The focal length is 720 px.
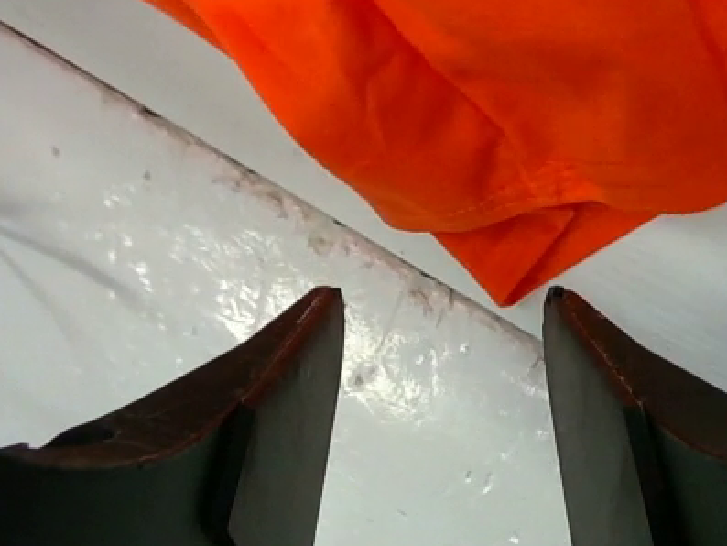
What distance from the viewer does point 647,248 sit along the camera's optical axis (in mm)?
227

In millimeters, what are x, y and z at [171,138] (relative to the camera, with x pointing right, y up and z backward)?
(-81, 57, -311)

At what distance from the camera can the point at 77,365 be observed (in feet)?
1.374

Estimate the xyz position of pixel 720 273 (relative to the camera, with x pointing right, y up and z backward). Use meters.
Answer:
(0.113, -0.001, -0.219)

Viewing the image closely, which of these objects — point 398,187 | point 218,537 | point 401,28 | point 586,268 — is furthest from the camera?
point 586,268

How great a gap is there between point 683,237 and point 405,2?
12.2cm

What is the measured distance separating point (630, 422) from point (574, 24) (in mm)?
98

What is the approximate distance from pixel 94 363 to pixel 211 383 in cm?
33.9

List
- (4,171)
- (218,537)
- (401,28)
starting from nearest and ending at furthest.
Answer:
(218,537)
(401,28)
(4,171)

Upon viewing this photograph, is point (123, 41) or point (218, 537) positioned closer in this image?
point (218, 537)

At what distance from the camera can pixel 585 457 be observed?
0.106 meters

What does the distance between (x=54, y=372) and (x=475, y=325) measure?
272mm

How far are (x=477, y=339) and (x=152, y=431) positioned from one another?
208 millimetres

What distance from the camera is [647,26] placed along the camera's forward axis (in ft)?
0.465

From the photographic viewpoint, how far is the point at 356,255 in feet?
0.946

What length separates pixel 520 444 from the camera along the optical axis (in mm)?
290

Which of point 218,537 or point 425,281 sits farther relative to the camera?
point 425,281

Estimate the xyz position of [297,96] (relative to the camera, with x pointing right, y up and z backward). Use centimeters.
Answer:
(-1.6, 4.5, -18.1)

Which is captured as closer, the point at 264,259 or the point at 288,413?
the point at 288,413

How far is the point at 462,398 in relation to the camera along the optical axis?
11.58 inches

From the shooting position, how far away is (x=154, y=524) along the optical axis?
6.2cm

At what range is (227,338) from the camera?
0.347 metres

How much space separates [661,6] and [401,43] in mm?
62
